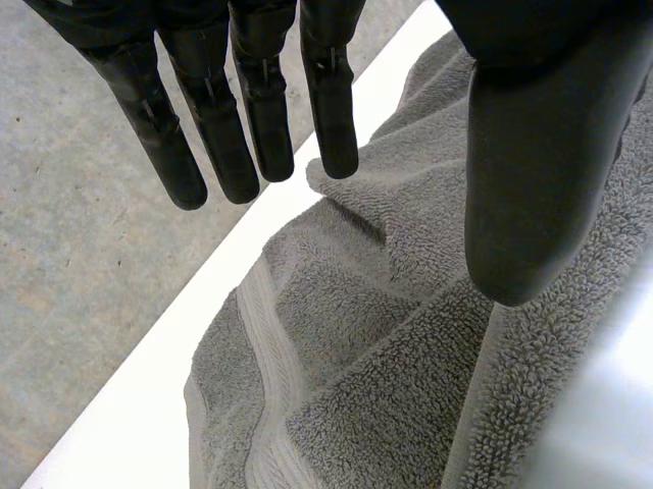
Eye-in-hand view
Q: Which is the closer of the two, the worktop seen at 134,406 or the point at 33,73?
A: worktop seen at 134,406
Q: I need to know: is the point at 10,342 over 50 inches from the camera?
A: nope
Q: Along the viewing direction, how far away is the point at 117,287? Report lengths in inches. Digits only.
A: 23.6
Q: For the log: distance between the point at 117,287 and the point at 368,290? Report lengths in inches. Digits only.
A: 19.8
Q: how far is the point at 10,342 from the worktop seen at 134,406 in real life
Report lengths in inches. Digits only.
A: 9.1
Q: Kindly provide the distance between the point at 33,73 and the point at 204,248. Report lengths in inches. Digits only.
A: 13.1
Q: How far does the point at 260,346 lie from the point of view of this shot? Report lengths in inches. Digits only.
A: 11.1
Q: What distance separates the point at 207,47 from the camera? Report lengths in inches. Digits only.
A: 4.3
